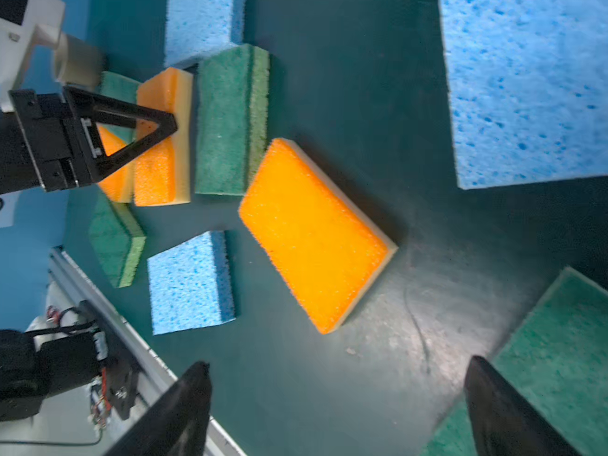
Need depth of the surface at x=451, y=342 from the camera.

I'd say 17.1 cm.

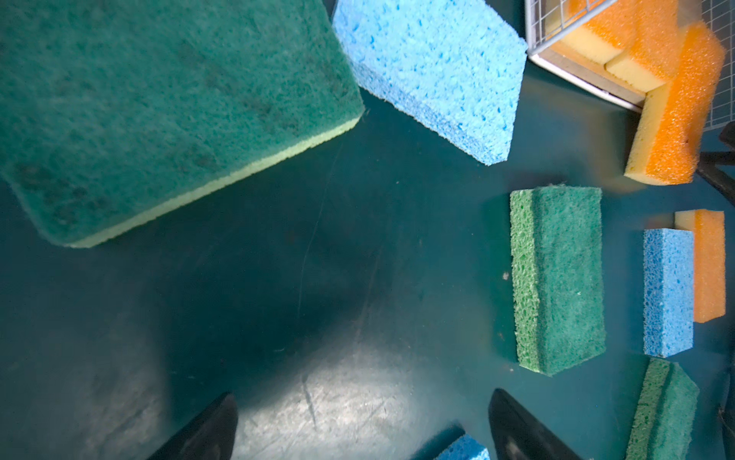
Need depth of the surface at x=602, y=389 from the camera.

I'd say 22.5 cm.

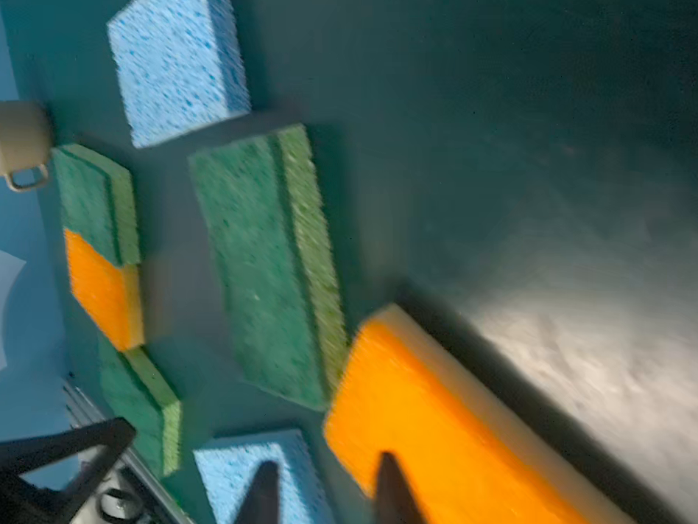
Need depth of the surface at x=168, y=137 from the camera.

I'd say 27.0 cm.

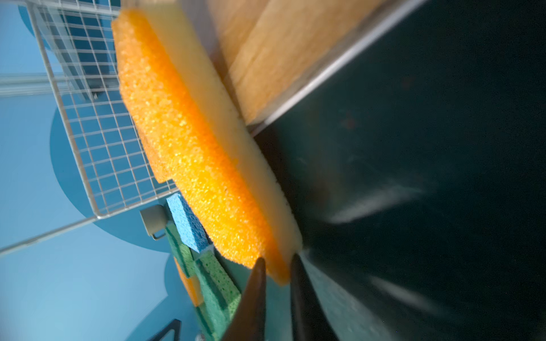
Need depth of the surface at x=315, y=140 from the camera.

I'd say 7.1 cm.

